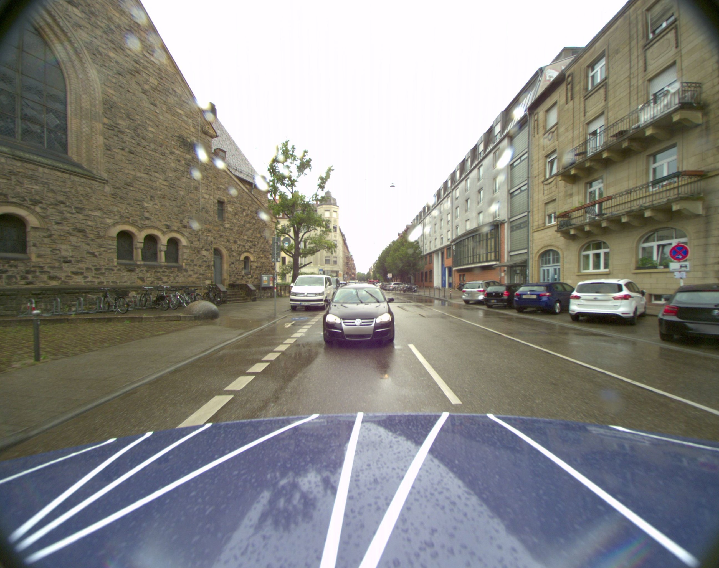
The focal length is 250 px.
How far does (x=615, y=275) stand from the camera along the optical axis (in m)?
13.7

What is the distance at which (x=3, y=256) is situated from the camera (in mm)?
9073

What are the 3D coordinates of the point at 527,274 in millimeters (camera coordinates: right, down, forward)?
(16249, -1226, 24689)

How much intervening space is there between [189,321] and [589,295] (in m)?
14.5

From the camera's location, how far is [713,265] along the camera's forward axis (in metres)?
9.89

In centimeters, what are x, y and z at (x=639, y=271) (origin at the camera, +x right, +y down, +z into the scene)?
(1377, -74, 1246)

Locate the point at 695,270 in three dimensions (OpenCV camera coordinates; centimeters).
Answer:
(1382, -69, 1043)

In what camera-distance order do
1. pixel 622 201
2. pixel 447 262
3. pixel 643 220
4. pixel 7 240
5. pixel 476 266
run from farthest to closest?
pixel 447 262, pixel 476 266, pixel 622 201, pixel 643 220, pixel 7 240

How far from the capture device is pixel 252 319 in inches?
431

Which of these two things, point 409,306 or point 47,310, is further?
point 409,306

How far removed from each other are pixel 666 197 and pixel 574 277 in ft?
19.9

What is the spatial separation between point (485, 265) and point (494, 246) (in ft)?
7.00

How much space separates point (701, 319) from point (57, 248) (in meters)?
20.2

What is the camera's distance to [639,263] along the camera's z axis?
41.4 ft

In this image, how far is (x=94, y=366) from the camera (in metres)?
4.85

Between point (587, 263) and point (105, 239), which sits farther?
point (587, 263)

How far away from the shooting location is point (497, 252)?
25.9m

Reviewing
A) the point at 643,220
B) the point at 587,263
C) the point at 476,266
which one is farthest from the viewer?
the point at 476,266

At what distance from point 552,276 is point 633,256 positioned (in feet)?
21.1

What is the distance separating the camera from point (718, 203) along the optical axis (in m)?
9.73

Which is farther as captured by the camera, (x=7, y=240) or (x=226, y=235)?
(x=226, y=235)

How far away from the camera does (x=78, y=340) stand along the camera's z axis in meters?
6.62

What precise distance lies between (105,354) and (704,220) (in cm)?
2048
